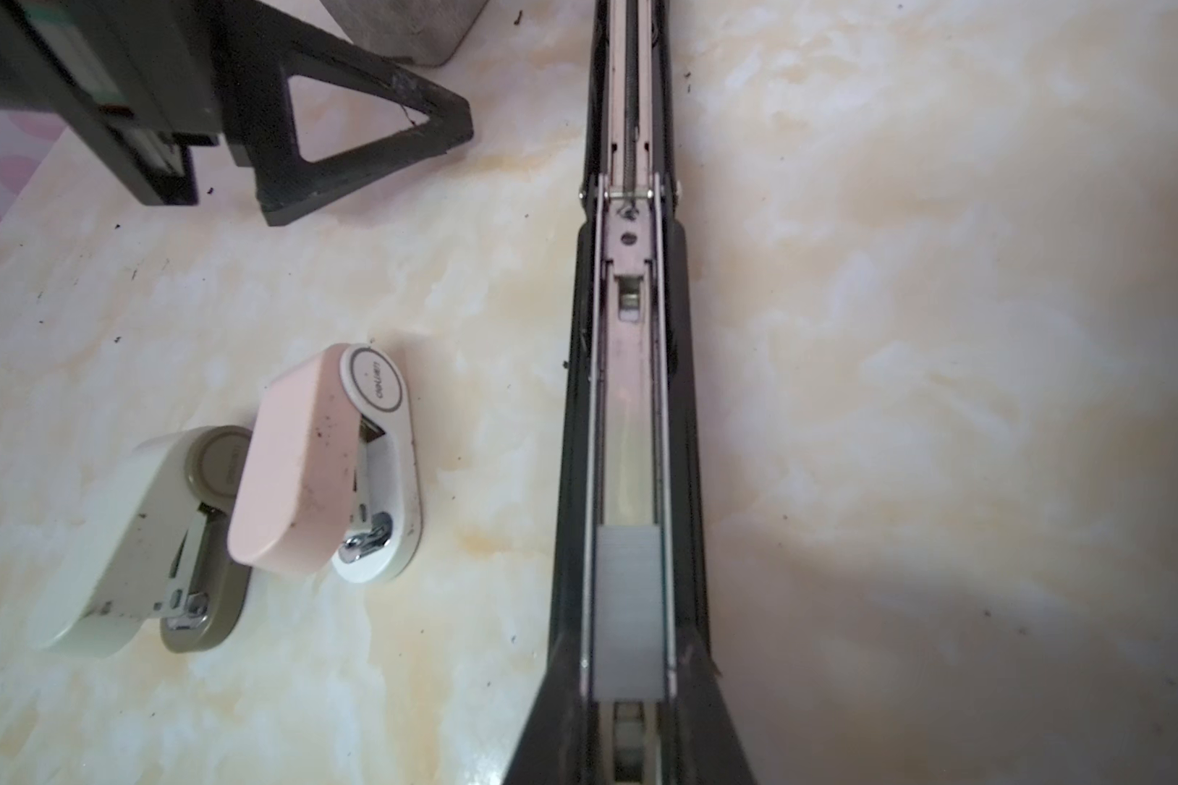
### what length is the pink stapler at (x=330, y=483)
6.3 cm

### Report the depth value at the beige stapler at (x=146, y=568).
14.1 cm

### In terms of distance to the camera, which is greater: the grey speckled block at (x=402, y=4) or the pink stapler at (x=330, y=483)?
The grey speckled block

